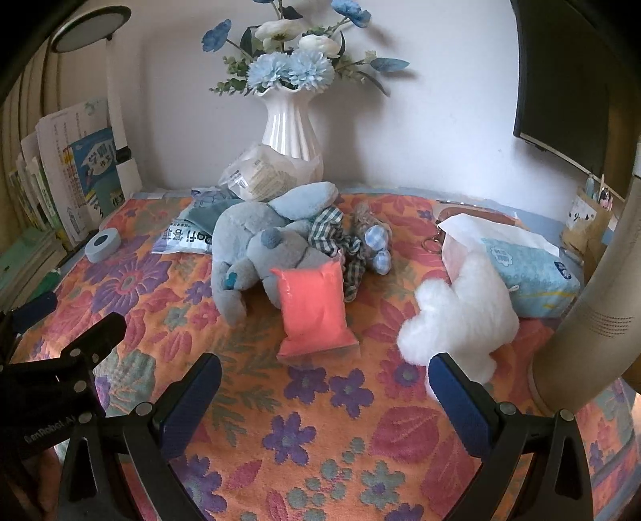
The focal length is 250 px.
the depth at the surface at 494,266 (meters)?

0.152

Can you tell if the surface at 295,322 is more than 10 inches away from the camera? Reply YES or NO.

NO

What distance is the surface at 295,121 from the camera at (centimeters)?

26.8

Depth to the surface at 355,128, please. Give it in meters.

0.355

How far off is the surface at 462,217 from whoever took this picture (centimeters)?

20.6

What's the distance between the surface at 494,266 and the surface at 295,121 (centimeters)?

28.0

